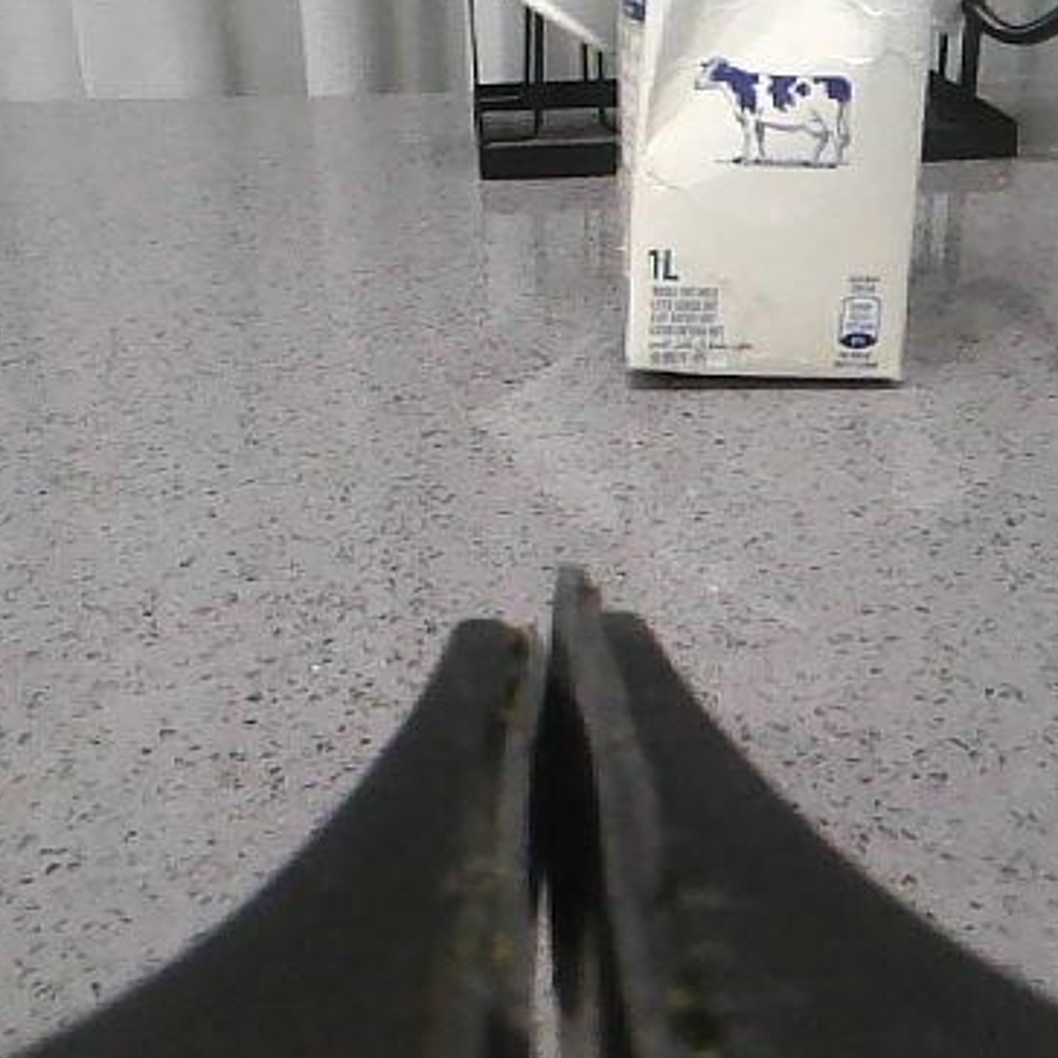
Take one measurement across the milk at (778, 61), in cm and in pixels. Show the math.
True span ≈ 7.4 cm
Edges: (622, 54), (924, 69)
Span in pixels = √((924 − 622)² + (69 − 54)²) = 302 px
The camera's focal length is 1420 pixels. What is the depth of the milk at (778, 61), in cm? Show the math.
Distance from the camera = focal length × true span ÷ span in pixels = 1420 × 7.4 ÷ 302 = 34.8 cm
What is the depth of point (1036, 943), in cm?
20.3
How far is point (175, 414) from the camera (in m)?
0.384
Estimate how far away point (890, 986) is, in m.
0.067
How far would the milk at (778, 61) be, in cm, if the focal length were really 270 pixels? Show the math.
Distance from the camera = focal length × true span ÷ span in pixels = 270 × 7.4 ÷ 302 = 6.6 cm
